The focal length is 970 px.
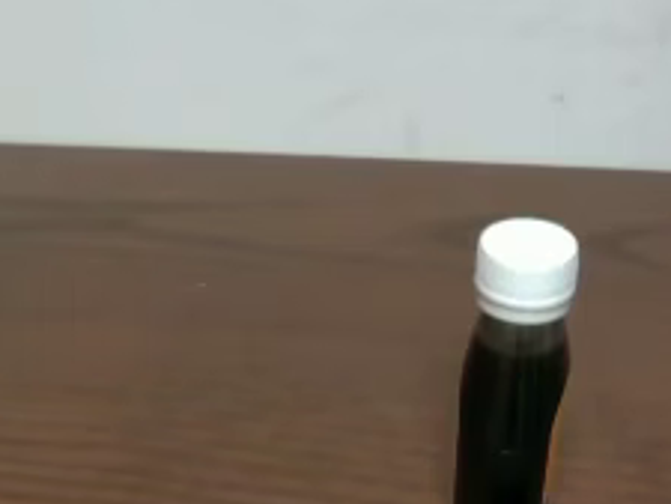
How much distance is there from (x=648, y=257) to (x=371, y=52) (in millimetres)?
207

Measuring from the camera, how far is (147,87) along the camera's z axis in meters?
0.63

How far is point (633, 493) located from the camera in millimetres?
348

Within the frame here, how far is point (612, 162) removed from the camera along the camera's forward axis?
1.955 ft

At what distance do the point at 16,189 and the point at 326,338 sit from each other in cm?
25.9

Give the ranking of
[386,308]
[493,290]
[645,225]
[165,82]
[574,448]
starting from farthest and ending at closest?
[165,82]
[645,225]
[386,308]
[574,448]
[493,290]

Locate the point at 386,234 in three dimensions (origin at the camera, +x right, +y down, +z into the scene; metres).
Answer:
(0.029, -0.009, 0.537)

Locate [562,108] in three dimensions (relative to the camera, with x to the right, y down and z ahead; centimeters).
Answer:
(13.7, -8.5, 58.6)

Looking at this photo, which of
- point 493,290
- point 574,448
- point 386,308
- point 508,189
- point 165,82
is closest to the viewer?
point 493,290

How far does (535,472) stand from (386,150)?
0.35 meters

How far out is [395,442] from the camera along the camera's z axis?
38.0 centimetres

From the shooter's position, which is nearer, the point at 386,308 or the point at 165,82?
the point at 386,308

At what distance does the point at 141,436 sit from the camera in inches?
15.30

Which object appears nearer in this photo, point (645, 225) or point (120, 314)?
point (120, 314)

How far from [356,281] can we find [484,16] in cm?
18.5

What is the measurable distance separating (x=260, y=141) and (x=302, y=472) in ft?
1.01

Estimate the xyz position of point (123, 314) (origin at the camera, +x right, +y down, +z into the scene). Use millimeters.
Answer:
(-102, 31, 473)

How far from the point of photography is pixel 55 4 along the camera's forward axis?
613 millimetres

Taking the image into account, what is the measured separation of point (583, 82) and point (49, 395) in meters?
0.35

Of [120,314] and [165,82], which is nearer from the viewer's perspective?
[120,314]

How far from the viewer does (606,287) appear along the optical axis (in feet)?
1.56

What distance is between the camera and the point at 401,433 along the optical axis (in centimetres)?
38.4

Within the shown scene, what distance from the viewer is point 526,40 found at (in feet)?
1.87
